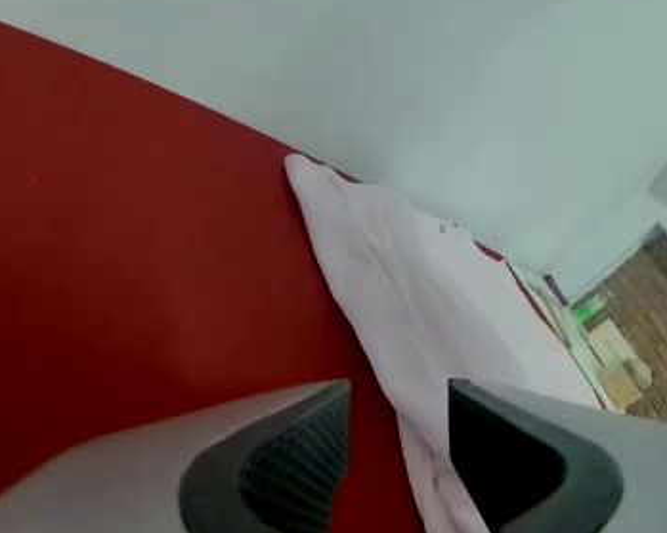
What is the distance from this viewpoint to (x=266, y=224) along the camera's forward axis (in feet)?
0.679

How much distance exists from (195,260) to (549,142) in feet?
1.997

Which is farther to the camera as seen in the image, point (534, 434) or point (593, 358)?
point (593, 358)

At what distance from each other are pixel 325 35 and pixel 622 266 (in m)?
1.759

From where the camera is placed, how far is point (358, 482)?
0.397ft

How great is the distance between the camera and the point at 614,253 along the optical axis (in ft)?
3.225

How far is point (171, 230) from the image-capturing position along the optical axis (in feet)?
0.502

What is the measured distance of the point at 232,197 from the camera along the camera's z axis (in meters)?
0.203

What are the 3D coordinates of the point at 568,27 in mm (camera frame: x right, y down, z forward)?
(313, -341, 241)

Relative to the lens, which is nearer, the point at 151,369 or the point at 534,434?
the point at 534,434

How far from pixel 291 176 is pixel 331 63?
0.126m

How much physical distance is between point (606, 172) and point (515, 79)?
2.121ft

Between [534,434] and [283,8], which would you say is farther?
[283,8]

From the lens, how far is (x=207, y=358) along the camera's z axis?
124 mm

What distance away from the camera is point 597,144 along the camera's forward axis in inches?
18.90

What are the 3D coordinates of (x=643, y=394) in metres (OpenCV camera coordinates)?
(0.811, 0.383, 0.479)

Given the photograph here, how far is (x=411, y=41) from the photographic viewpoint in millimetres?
248
